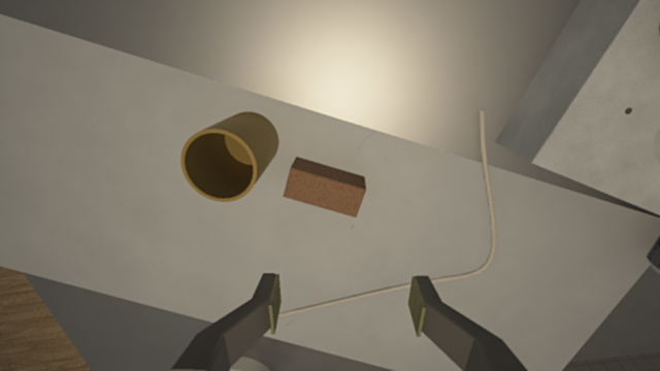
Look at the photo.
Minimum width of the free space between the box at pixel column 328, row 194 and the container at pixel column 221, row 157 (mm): 17
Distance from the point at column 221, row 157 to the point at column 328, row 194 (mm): 94
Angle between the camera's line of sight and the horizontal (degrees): 68
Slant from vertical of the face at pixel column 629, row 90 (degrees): 90
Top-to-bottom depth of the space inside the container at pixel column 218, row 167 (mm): 71
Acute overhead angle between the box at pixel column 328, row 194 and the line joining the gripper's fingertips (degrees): 16
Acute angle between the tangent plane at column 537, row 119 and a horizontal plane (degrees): 90
